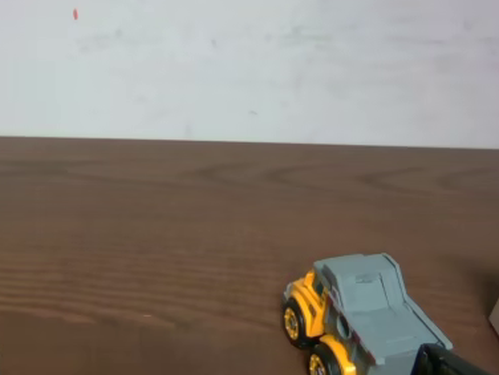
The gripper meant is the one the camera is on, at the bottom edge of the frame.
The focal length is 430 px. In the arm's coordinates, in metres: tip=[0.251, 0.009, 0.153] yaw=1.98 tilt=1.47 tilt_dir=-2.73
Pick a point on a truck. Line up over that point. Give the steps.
Truck: at (361, 329)
Where the gripper would land: below the picture
Offset right in the picture ≈ 0.094 m
Offset up in the picture ≈ 0.108 m
Picture right, in the arm's axes = (cos(yaw), sin(yaw)) = (cos(1.98), sin(1.98)) = (-0.398, 0.917)
Picture up, in the arm's axes = (-sin(yaw), cos(yaw)) = (-0.917, -0.398)
Move = offset right × picture right + offset up × picture up = 0.094 × (-0.398, 0.917) + 0.108 × (-0.917, -0.398) = (-0.136, 0.043) m
Target = tip + move = (0.251, 0.009) + (-0.136, 0.043) = (0.115, 0.052) m
Length of the move = √((-0.136)² + 0.043²) = 0.143 m
Lined up before moving (within 0.02 m)? 0.143 ≥ 0.02, so no
